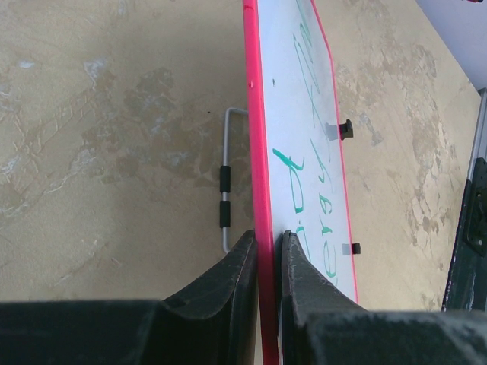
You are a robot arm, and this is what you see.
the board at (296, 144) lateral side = right
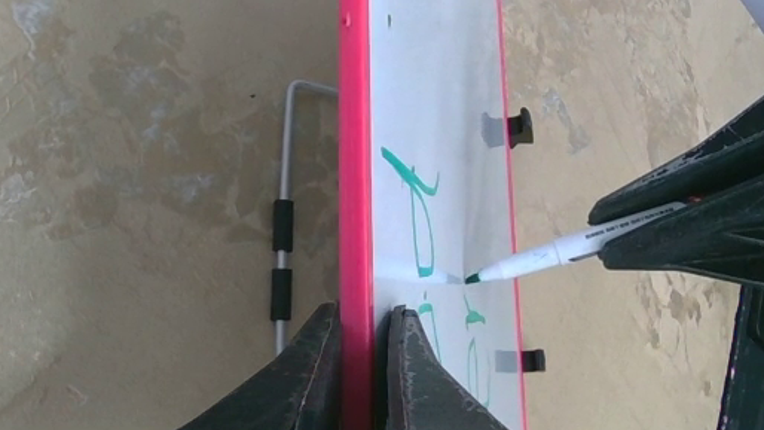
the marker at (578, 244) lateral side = right
